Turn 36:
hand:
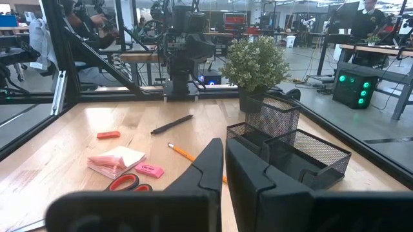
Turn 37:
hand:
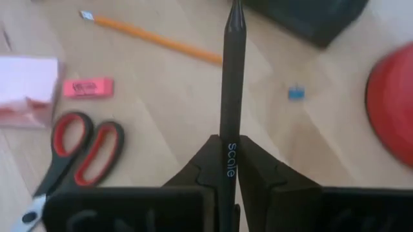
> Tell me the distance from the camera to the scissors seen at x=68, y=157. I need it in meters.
0.20
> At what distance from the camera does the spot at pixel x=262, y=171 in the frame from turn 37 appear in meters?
0.07
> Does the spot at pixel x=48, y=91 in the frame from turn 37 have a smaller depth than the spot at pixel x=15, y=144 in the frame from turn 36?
yes
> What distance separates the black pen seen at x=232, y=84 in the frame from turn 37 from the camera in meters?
0.10
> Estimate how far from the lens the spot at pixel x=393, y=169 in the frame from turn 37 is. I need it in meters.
0.21
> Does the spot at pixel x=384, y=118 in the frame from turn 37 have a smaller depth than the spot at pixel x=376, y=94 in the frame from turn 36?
yes
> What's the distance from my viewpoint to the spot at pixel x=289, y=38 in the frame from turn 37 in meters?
0.24
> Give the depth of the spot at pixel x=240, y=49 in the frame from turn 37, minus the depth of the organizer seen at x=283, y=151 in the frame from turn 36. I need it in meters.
-0.31
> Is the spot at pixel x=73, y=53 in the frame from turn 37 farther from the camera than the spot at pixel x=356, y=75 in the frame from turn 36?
no
